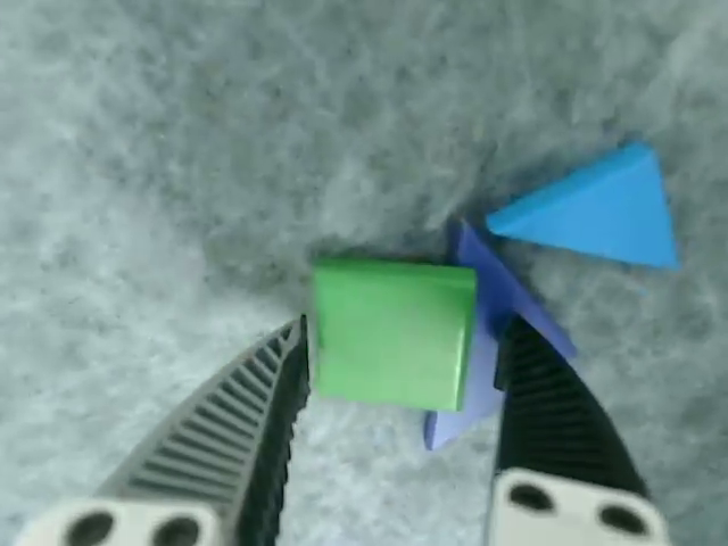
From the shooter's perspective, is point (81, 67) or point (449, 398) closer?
point (81, 67)

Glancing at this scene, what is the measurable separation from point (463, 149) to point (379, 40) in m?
0.03

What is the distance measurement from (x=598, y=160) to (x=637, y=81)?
0.02m

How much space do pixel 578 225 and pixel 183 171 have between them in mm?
84

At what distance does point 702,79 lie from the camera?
0.10m

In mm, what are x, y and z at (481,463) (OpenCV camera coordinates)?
(35, 55, 150)

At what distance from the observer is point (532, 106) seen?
4.03 inches

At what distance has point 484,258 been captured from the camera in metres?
0.12

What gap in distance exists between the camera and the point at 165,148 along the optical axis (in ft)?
0.34

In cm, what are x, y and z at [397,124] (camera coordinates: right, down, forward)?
(0.7, -3.0, 10.3)

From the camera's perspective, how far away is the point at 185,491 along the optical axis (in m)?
0.08

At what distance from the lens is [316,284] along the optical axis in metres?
0.11

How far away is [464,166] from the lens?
0.11m

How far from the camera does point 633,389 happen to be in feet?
0.45

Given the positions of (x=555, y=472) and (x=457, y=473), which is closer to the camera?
(x=555, y=472)

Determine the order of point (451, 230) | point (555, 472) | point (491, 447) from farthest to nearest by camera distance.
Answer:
1. point (491, 447)
2. point (451, 230)
3. point (555, 472)

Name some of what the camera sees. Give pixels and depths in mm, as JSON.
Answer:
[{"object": "green square", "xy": [391, 330], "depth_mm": 117}, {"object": "light blue triangle", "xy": [597, 211], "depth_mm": 108}]

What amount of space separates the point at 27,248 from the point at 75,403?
4.4 cm
